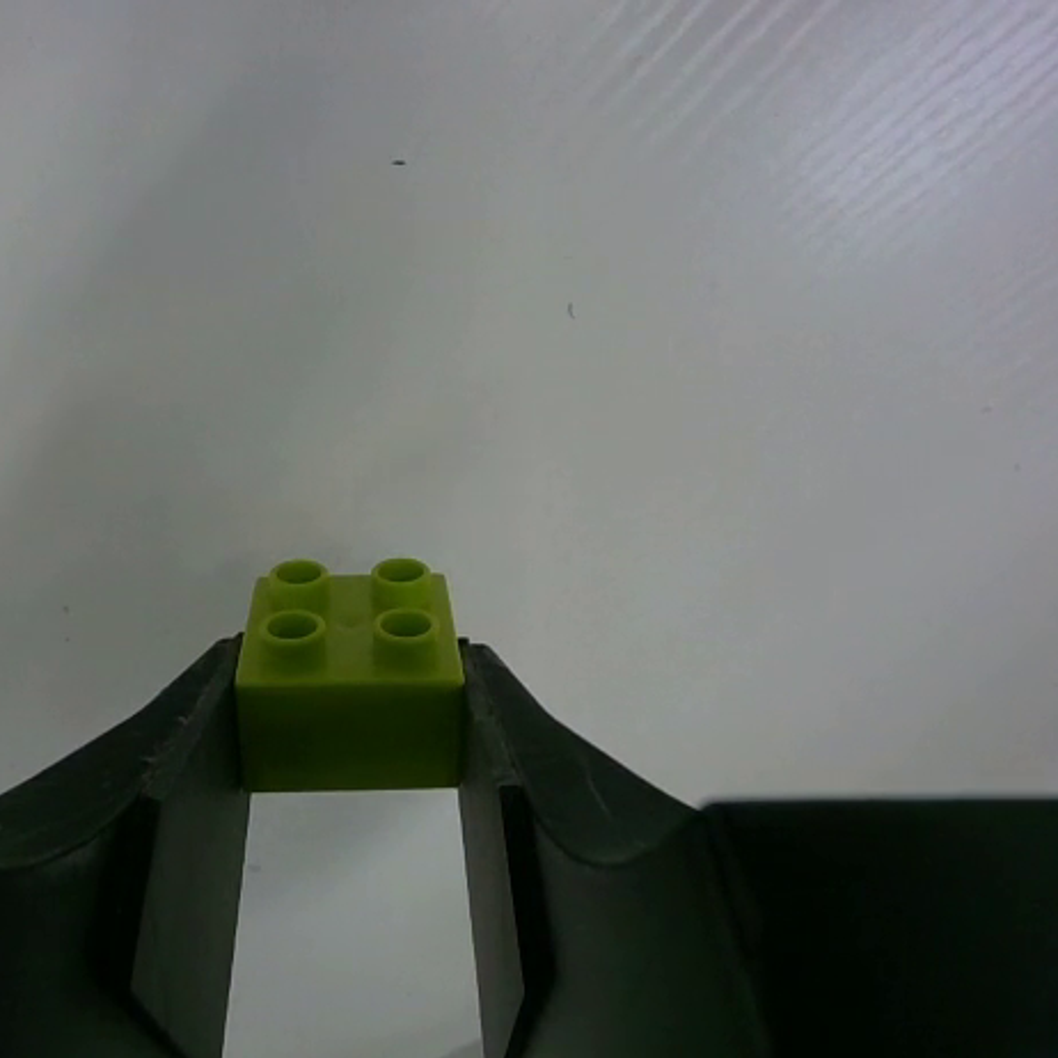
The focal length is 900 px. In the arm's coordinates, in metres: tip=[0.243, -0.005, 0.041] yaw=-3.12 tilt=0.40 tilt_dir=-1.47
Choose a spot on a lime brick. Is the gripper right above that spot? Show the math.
Lime brick: pixel (351, 681)
Spot straight below the gripper: (357, 662)
Gap right in the picture ≈ 0.000 m
Gap up in the picture ≈ 0.010 m, ignoring height (the point only appears below the landing spot because of the viewpoint)
Picture right, in the arm's axes = (cos(yaw), sin(yaw)) = (cos(-3.12), sin(-3.12)) = (-1.000, -0.022)
Picture up, in the arm's axes = (-sin(yaw), cos(yaw)) = (0.022, -1.000)
Move = gap right × picture right + gap up × picture up = 0.000 × (-1.000, -0.022) + 0.010 × (0.022, -1.000) = (0.000, -0.010) m
Goal = tip + move = (0.243, -0.005) + (0.000, -0.010) = (0.243, -0.015) m
Distance to move = √(0.000² + (-0.010)²) = 0.010 m
Lined up (within 0.02 m)? 0.010 < 0.02, so yes
